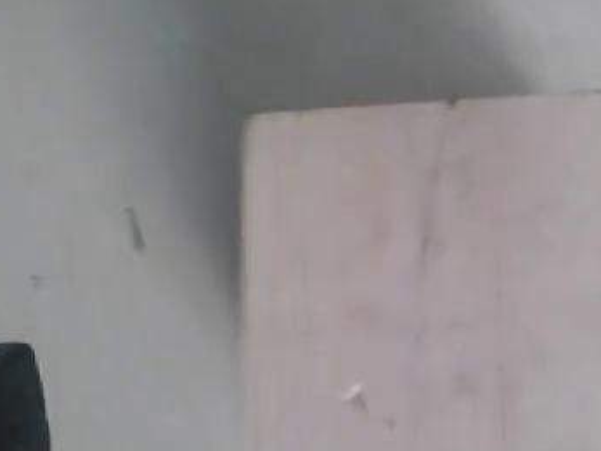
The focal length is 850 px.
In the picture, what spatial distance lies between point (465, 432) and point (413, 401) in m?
0.011

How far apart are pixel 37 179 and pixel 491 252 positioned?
16.2 cm

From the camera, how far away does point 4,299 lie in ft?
0.885

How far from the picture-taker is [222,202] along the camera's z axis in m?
0.262

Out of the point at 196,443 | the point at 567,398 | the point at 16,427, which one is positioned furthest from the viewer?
the point at 196,443

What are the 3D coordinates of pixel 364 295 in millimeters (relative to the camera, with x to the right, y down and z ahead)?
(12, 13, 164)

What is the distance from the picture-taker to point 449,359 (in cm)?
16.1

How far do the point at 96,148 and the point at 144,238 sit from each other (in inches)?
1.27

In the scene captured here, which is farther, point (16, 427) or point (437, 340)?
point (437, 340)

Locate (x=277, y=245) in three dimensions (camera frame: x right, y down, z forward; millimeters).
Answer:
(-4, 4, 167)

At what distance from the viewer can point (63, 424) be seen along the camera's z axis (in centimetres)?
26.5

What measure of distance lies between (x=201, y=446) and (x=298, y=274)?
0.111 metres

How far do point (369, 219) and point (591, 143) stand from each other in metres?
0.045

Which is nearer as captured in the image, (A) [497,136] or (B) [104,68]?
(A) [497,136]

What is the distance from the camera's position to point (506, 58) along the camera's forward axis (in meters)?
0.251

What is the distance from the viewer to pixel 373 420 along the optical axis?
0.163 metres

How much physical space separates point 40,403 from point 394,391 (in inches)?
2.58

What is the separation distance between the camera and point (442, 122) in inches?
6.42

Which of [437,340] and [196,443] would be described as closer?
[437,340]

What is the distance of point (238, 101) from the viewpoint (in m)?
0.263

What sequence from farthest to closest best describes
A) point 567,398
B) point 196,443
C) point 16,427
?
1. point 196,443
2. point 567,398
3. point 16,427

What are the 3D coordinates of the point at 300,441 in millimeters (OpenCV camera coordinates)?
(0, 40, 165)

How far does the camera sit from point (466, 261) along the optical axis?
161 millimetres
